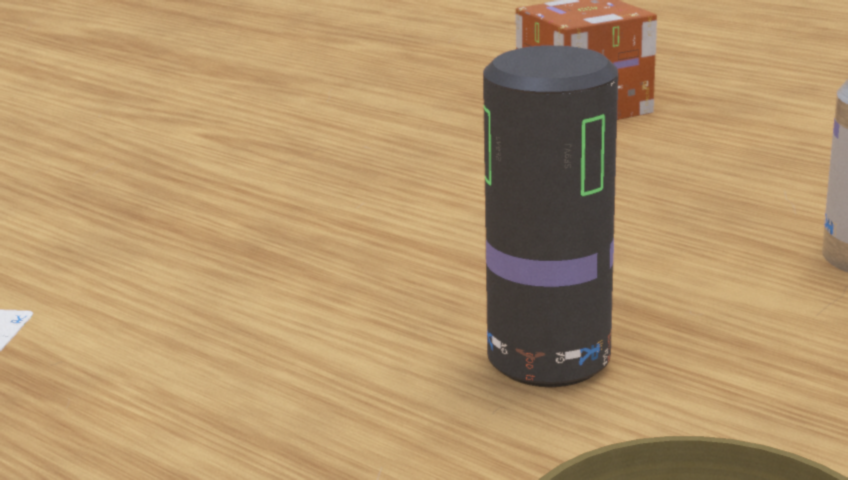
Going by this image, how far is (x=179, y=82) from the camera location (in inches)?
38.70

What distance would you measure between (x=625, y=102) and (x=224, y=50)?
343 millimetres

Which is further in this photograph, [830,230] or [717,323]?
[830,230]

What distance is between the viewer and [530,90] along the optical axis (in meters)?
0.514

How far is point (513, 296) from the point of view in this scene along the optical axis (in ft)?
1.813

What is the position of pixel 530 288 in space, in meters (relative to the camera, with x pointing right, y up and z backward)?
(0.043, -0.019, -0.547)

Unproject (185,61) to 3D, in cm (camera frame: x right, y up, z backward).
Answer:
(-18.1, 13.5, -103.2)

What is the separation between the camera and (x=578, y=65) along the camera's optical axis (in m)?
0.528

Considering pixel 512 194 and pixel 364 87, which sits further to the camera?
pixel 364 87

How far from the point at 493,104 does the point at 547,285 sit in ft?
0.249

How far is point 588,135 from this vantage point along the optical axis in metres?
0.522

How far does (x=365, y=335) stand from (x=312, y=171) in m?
0.214

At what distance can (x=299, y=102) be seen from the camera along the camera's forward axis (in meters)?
0.931

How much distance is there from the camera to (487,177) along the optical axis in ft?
1.793

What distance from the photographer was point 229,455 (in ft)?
1.734

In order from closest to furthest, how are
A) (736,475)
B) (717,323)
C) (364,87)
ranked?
(736,475) < (717,323) < (364,87)

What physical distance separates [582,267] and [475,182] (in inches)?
9.70
